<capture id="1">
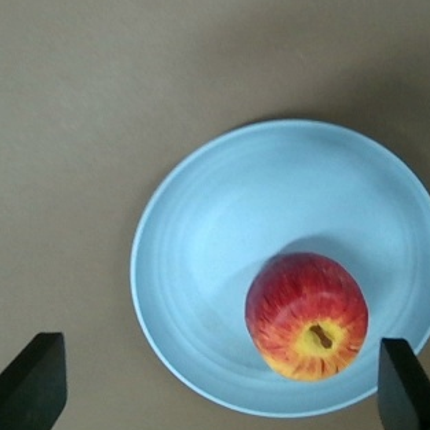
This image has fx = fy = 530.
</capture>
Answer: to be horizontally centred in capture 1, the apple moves left.
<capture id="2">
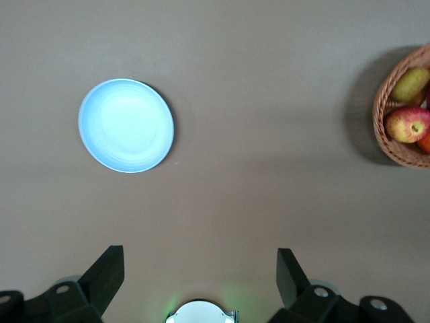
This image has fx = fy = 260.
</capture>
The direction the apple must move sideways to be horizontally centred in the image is left.
